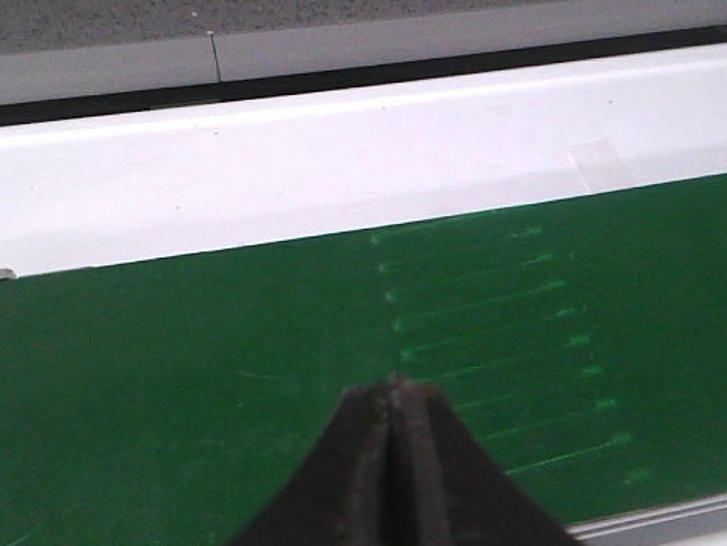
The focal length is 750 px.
From the viewpoint of this photo, the surface at [322, 194] is 18 inches away.
Between the surface at [338, 362] and the surface at [586, 201], the one more in the foreground is the surface at [338, 362].
The range from the camera to the surface at [398, 233] is 14 inches.
In the comparison between the surface at [152, 100] and the surface at [657, 342], the closer to the camera is the surface at [657, 342].
The camera sees the surface at [470, 220] at a depth of 14 inches.
As the crow flies, the surface at [322, 194] to the surface at [657, 342] is 8 inches.
